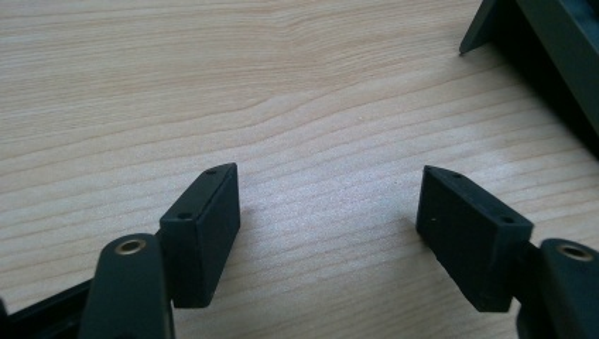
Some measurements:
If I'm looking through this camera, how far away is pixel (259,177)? 12.0 centimeters
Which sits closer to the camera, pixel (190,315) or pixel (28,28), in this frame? Pixel (190,315)
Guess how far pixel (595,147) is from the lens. 12.6 centimeters
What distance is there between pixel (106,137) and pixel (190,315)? 8.2 centimeters
